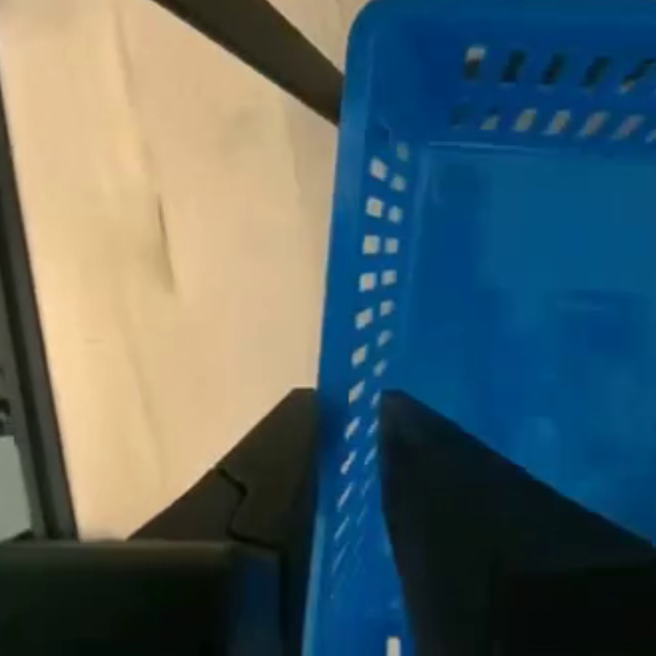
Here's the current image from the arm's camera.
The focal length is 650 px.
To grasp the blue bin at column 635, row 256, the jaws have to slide right.
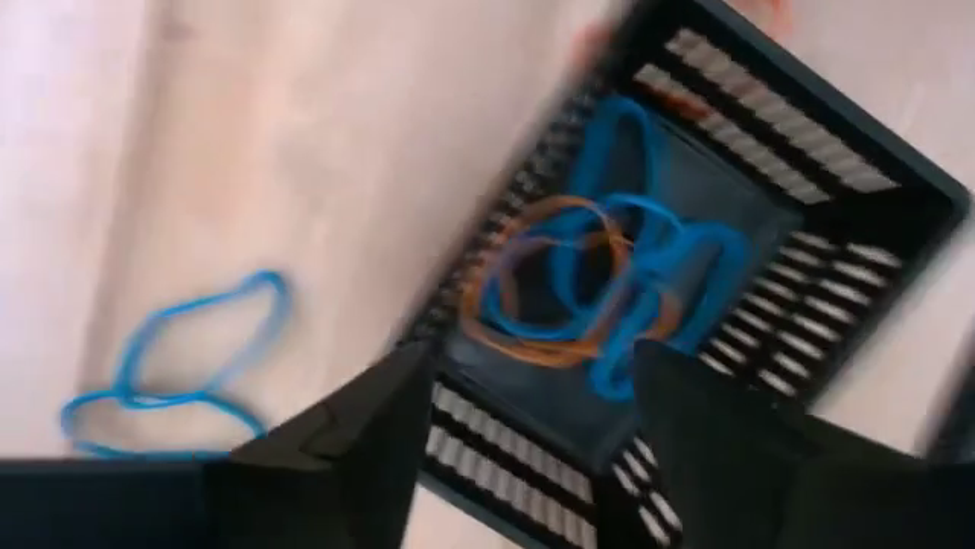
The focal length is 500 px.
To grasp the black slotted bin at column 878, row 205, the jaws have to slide right.
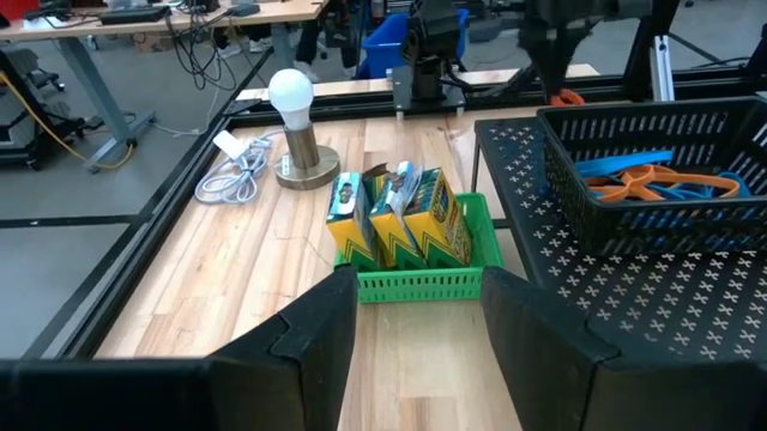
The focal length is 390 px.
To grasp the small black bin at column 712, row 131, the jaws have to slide right.
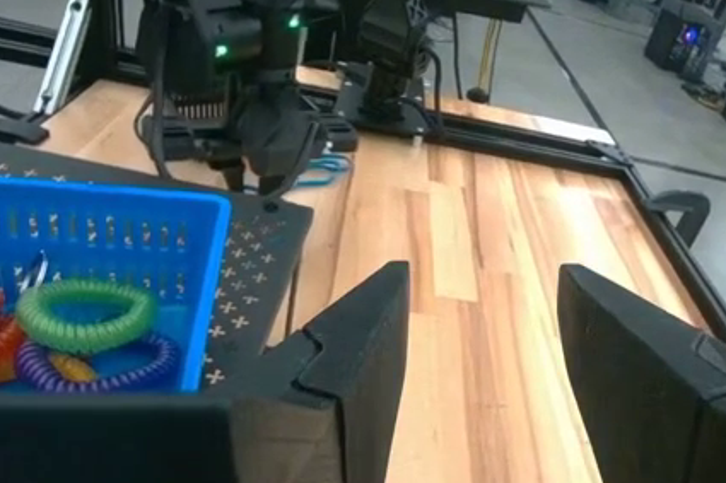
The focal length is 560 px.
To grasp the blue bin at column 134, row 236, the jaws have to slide left.
